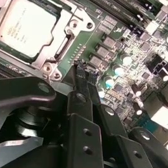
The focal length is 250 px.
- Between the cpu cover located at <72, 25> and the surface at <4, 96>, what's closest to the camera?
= surface at <4, 96>
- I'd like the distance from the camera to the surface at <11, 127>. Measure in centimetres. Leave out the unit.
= 10.9
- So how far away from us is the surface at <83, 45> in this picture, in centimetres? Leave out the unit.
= 22.8
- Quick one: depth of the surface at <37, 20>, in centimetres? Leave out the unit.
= 20.7
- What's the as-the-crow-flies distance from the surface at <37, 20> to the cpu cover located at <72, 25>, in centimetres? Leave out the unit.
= 2.9
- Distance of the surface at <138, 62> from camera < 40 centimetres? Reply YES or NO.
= YES
